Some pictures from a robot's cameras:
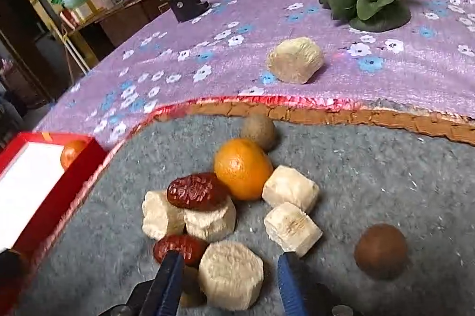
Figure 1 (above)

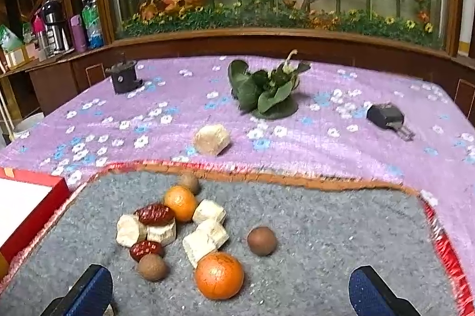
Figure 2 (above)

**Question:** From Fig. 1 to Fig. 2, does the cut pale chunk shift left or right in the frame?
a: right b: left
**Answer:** b: left

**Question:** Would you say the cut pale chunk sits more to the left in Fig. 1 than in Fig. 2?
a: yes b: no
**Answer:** b: no

